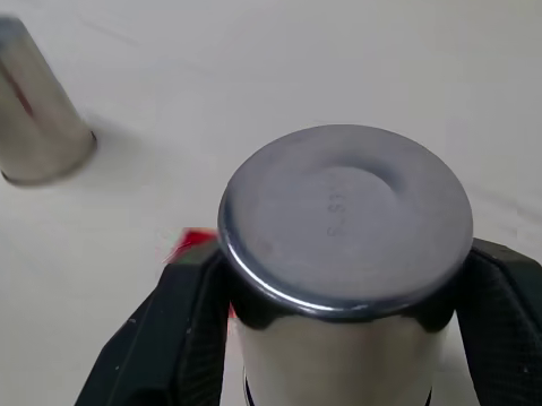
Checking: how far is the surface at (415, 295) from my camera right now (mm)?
I'd say 69 mm.
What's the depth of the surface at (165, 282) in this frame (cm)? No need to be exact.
Roughly 8 cm.
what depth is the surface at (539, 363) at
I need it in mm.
59 mm from the camera.
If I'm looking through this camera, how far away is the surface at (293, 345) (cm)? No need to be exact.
Depth: 8 cm.
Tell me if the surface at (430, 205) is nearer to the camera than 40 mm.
no
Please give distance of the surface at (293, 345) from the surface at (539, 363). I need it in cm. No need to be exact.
Roughly 4 cm.
